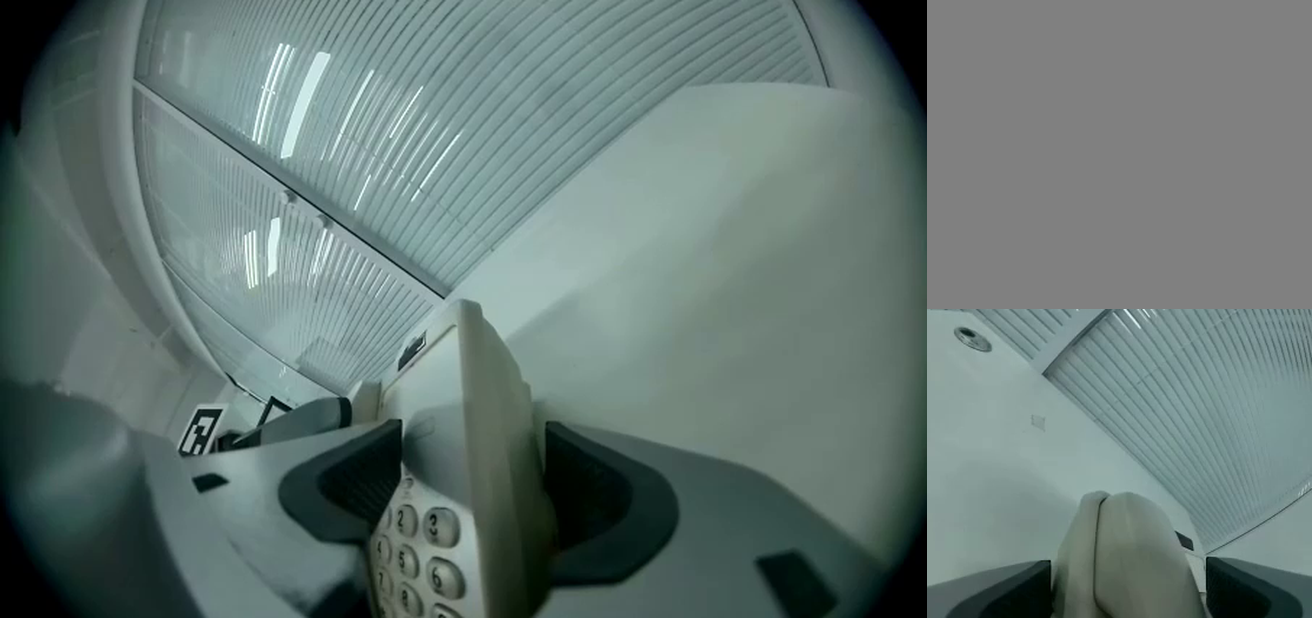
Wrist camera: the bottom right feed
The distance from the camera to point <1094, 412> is 43.2 centimeters.
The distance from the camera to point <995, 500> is 13.2 centimeters.
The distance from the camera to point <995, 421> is 18.3 centimeters.
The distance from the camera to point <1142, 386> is 40.0 centimeters.
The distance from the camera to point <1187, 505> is 65.1 centimeters.
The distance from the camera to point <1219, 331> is 32.2 centimeters.
